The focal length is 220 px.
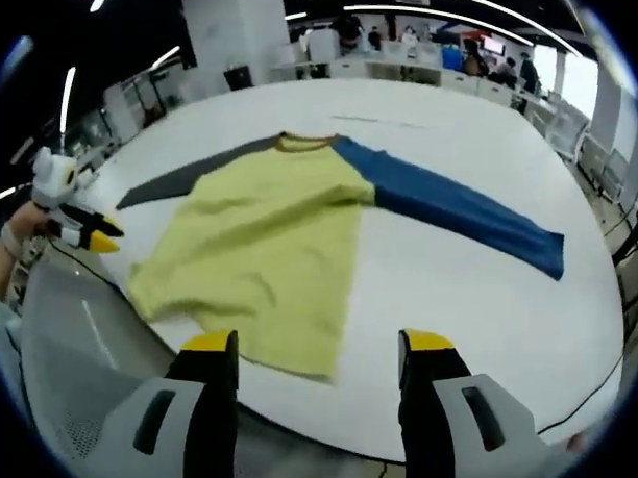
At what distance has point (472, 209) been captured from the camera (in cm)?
23.7

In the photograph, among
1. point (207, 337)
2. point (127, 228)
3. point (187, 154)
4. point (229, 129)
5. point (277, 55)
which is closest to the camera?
point (207, 337)

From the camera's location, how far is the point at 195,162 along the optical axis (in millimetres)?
446

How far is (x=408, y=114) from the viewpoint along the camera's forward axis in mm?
485

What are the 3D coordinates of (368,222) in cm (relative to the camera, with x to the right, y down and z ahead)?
(5.8, -2.0, 25.6)

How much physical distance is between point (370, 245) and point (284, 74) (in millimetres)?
3326

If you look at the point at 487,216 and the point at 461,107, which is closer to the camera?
the point at 487,216

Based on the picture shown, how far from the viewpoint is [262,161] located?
0.379 meters

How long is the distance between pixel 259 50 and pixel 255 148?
9.124 feet

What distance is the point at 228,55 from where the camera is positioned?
194.4 cm

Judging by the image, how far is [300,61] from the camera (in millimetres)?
2009

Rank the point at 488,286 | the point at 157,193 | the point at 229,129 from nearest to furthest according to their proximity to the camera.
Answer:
the point at 488,286, the point at 157,193, the point at 229,129

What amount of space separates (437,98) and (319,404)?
0.909 meters

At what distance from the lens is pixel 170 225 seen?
0.293m

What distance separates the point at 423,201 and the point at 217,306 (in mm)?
263

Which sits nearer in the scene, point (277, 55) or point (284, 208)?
point (284, 208)

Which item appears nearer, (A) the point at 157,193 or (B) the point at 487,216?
(B) the point at 487,216

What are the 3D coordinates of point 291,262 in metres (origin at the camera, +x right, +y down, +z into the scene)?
(-0.029, 0.025, 0.229)

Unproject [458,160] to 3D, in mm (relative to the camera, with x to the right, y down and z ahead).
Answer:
(253, -141, 326)

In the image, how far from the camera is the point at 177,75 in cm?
392.7

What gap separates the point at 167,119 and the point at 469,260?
1815 mm

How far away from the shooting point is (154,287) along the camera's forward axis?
220 mm

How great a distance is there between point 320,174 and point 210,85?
3357 millimetres
